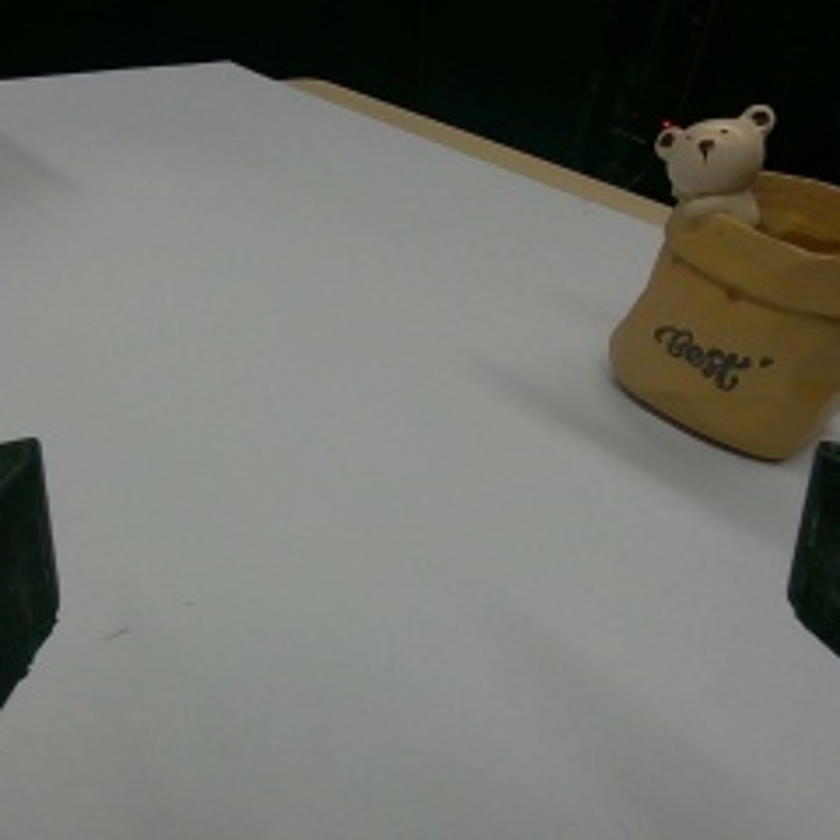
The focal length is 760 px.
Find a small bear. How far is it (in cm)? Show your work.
Position in the image: (708, 152)
Edges: (658, 152), (762, 165)
Span in the image = √((762 − 658)² + (165 − 152)²) = 105 px
True span ≈ 3.2 cm
Depth = focal length × true span ÷ span in the image = 760 × 3.2 ÷ 105 = 23.2 cm
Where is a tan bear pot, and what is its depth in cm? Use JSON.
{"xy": [750, 330], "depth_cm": 24.0}
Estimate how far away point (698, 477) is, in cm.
25.5
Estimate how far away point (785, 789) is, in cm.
16.8
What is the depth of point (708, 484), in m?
0.25
